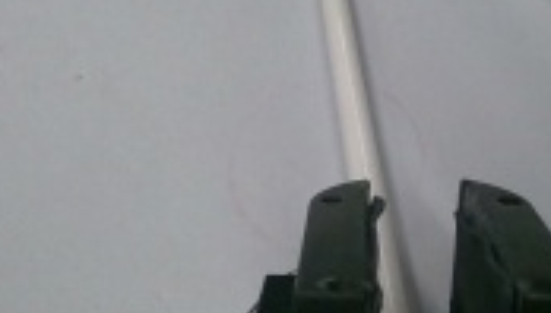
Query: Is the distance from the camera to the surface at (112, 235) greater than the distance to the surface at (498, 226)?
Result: Yes
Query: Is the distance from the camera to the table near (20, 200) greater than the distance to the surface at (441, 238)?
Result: Yes
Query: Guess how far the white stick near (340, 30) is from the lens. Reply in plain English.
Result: 15.0 centimetres, roughly.
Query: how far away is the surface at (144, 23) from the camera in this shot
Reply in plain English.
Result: 16.2 centimetres or so.
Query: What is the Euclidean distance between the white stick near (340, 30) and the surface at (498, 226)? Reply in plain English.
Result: ~7.8 centimetres
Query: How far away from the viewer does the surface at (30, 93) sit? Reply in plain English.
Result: The surface at (30, 93) sits about 15.9 centimetres away.
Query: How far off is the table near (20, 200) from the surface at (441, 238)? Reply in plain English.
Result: approx 8.6 centimetres
